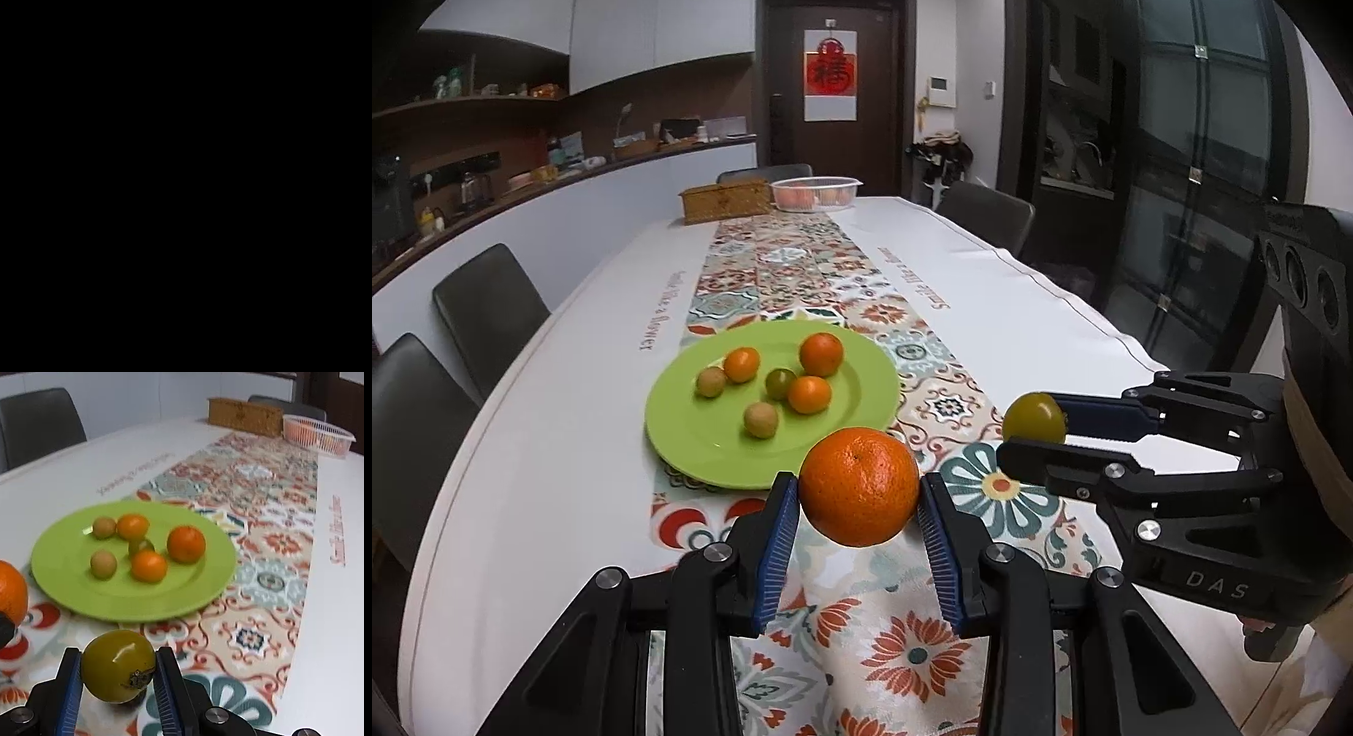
<question>Which is at less depth: the small yellow-green round fruit at (x=117, y=664) or point (x=337, y=499)?</question>
<answer>the small yellow-green round fruit at (x=117, y=664)</answer>
<question>Which is at less depth: point (x=16, y=677) or point (x=288, y=419)?</question>
<answer>point (x=16, y=677)</answer>
<question>Which is at less depth: point (x=169, y=545) or point (x=194, y=474)?</question>
<answer>point (x=169, y=545)</answer>
